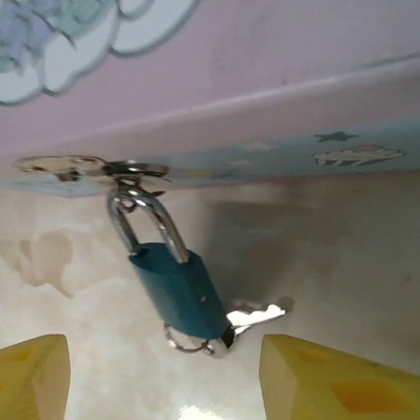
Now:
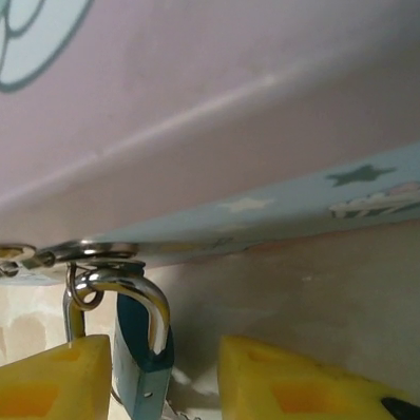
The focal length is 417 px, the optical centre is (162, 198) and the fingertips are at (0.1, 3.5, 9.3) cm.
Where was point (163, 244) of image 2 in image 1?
[187, 169]
